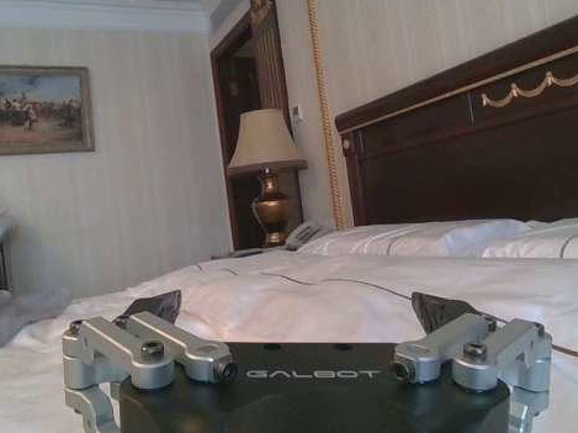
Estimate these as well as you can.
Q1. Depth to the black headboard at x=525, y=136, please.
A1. 1.41 metres

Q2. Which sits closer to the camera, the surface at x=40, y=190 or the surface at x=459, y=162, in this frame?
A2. the surface at x=459, y=162

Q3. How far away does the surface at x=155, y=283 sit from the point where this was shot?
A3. 1.62 metres

